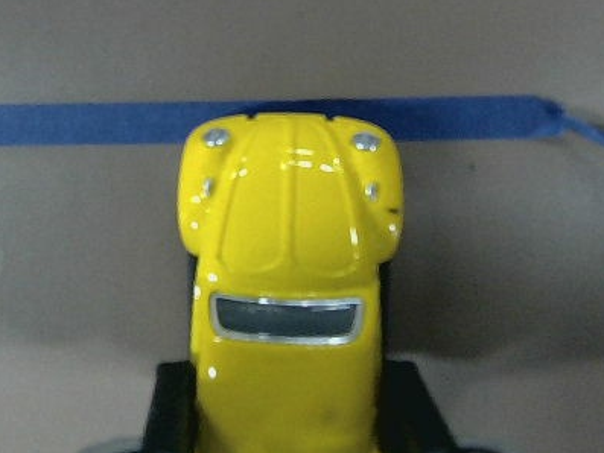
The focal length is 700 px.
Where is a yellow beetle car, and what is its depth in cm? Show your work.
Location: (289, 198)
Edge pixels: (192, 310), (379, 310)
Size in the image = 379 - 192 = 187 px
True size ≈ 3.7 cm
Distance = focal length · true size / size in the image = 700 · 3.7 / 187 = 13.9 cm
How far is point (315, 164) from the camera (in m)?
0.145
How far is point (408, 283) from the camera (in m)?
0.174
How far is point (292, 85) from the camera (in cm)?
17.0
